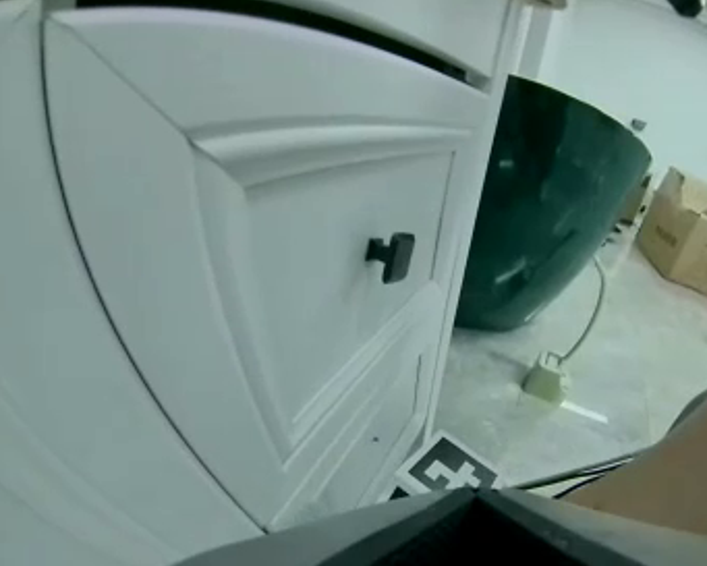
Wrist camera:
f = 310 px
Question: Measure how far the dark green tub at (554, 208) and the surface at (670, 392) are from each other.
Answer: 0.812 m.

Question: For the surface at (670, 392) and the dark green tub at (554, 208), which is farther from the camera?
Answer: The surface at (670, 392).

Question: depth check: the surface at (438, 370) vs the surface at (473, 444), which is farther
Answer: The surface at (473, 444).

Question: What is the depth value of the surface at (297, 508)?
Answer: 0.179 m.

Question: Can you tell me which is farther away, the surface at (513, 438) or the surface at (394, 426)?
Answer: The surface at (513, 438).

